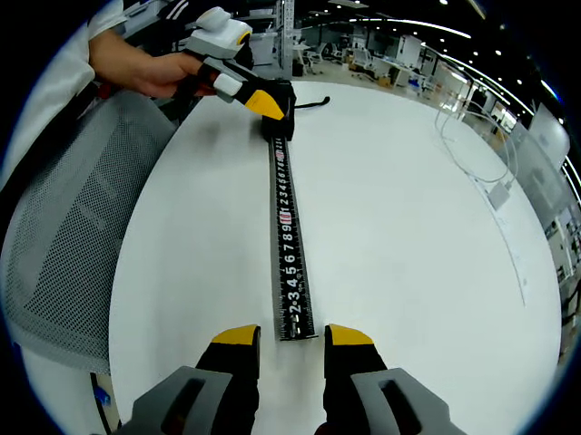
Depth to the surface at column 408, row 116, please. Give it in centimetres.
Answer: The distance from the camera to the surface at column 408, row 116 is 37.0 cm.
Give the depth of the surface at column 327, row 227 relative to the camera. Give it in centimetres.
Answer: The estimated depth of the surface at column 327, row 227 from the camera is 18.1 cm.
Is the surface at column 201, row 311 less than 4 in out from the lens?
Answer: No.
